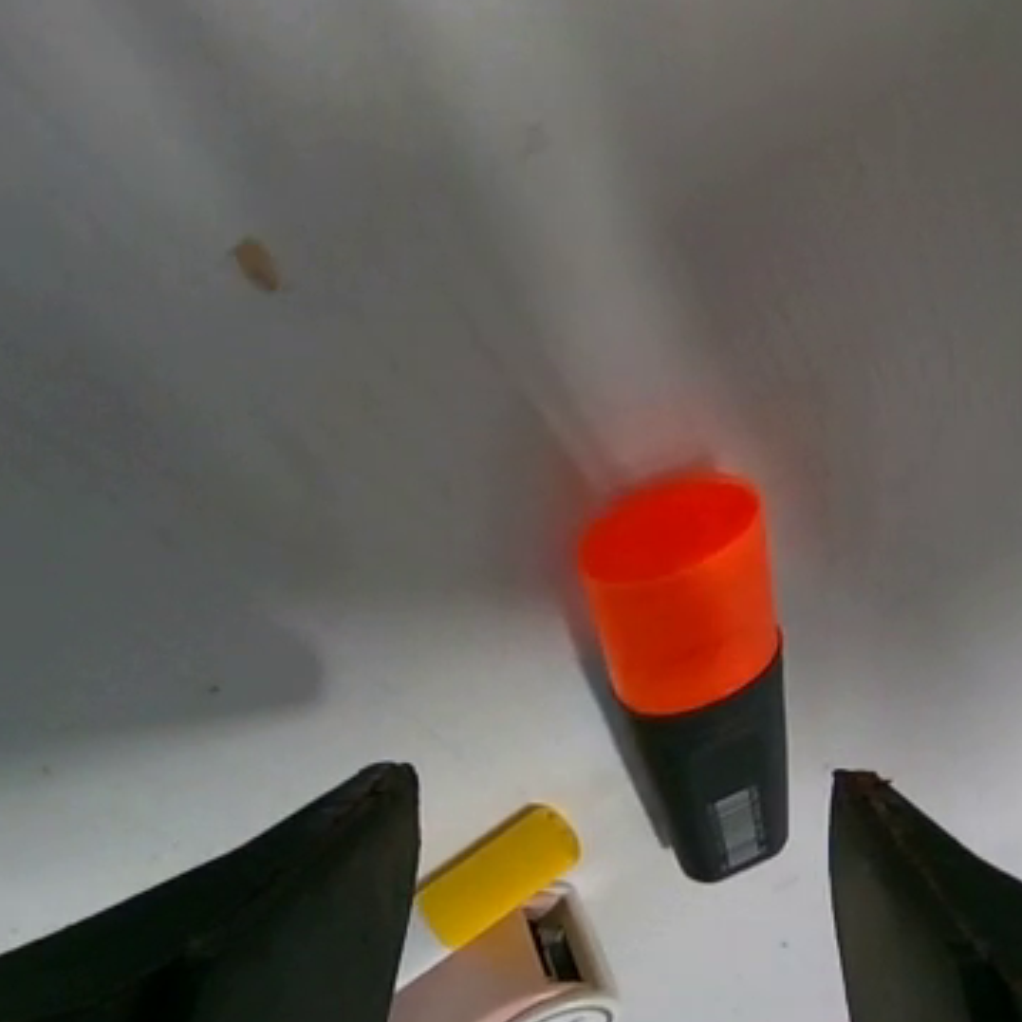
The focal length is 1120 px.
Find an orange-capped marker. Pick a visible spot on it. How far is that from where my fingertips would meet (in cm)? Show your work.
Where the fingertips would meet: pixel (618, 791), depth ≈ 14.9 cm
Orange-capped marker: pixel (676, 553), depth ≈ 14.7 cm
Ahead = object depth - fingertip depth = 14.7 - 14.9 = -0.2 cm
Right of the fingertips ≈ 0.8 cm
Down from the fingertips ≈ -3.1 cm
Total distance = √(ahead² + right² + down²) = √((-0.2)² + 0.8² + (-3.1)²) = 3.2 cm
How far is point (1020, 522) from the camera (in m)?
0.195
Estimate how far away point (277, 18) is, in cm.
9.5
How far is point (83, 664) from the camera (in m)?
0.139
